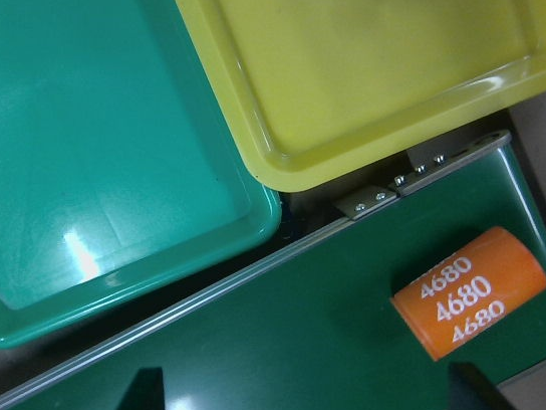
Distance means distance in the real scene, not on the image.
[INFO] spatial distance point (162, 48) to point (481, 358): 12.1 inches
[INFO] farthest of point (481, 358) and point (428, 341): point (481, 358)
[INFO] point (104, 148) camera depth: 13.5 inches
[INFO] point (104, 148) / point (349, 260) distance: 7.7 inches
